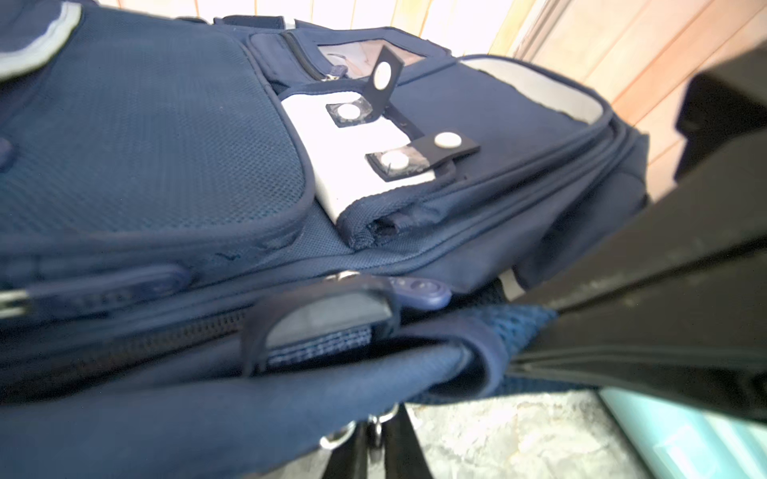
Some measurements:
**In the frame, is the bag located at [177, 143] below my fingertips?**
No.

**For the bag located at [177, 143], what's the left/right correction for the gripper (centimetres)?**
About 7 cm to the left.

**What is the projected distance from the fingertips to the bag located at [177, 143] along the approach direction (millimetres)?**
40 mm from the fingertips.

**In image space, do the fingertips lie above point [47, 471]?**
Yes.

